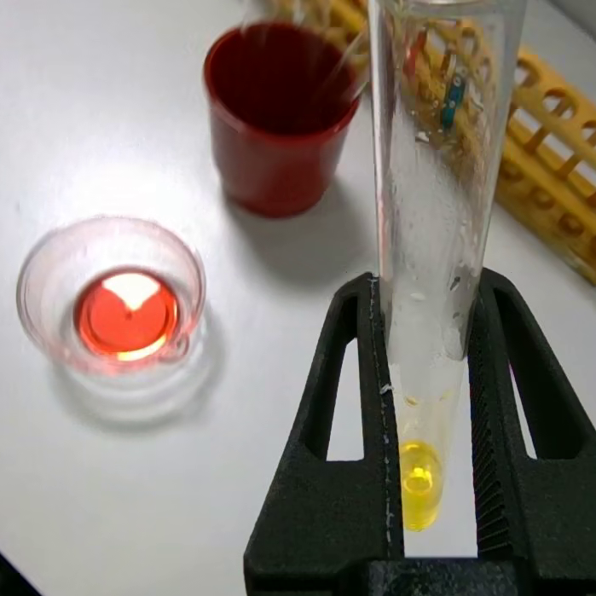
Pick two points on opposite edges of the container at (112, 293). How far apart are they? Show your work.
Actual span ≈ 8.4 cm
Opposite edges: (110, 216), (110, 375)
Span in the image = 375 − 216 = 159 px
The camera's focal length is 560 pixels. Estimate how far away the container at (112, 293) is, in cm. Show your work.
Depth = focal length × actual span / span in the image = 560 × 8.4 / 159 = 29.6 cm
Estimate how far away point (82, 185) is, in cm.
33.3
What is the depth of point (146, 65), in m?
0.38
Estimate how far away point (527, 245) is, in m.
0.40
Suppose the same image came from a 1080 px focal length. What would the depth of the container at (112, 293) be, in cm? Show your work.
Depth = focal length × actual span / span in the image = 1080 × 8.4 / 159 = 57.1 cm
